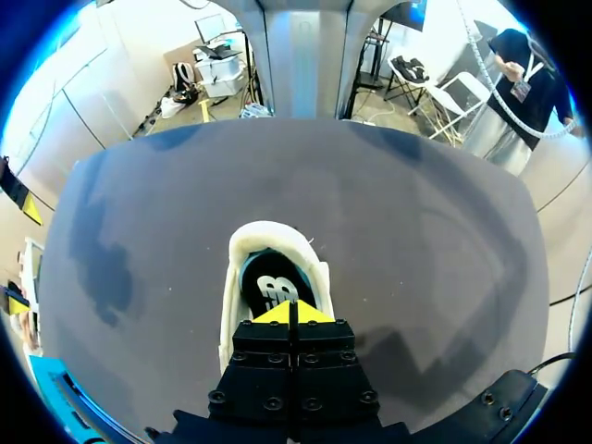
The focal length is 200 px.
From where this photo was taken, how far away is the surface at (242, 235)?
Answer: 4.0 inches
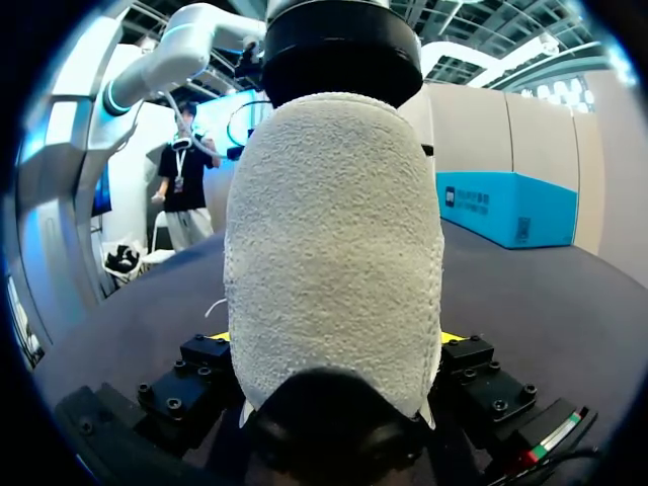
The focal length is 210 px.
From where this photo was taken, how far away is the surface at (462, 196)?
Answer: 18.2 inches
